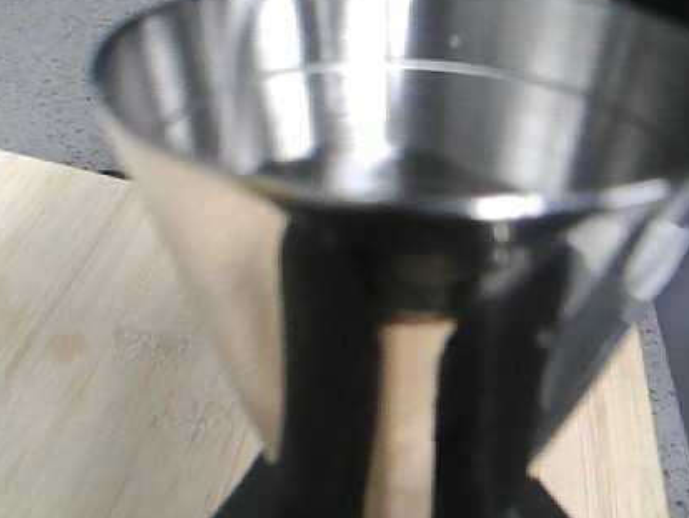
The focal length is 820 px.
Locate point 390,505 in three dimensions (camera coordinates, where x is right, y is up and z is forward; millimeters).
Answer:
(4, -22, 73)

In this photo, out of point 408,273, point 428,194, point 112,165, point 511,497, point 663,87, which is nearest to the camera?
point 408,273

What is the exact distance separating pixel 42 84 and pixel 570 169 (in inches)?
11.79

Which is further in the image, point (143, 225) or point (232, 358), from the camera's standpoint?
point (143, 225)

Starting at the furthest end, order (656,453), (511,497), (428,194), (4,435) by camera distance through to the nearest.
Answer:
(656,453) → (4,435) → (428,194) → (511,497)

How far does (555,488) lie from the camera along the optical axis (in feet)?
0.73

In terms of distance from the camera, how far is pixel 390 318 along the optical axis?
0.06 m

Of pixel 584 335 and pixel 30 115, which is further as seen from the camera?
pixel 30 115

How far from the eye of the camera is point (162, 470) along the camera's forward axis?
0.682 ft

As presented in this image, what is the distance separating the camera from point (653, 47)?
0.350 ft

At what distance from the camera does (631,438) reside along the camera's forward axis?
0.24 m

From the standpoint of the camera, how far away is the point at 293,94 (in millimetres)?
118

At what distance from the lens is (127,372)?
22.9cm

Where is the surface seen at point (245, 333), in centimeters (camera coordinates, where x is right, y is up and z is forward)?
(-0.8, -0.6, 6.8)

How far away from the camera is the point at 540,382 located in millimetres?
67

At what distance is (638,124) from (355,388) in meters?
0.07

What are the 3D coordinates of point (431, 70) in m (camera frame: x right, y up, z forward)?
(0.013, 0.028, 0.122)

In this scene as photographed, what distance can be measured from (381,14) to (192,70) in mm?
31

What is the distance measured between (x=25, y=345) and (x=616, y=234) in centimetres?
20.2

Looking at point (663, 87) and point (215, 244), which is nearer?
point (215, 244)

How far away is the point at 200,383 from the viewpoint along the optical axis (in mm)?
230

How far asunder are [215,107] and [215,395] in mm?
134

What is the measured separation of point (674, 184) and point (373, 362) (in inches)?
1.11
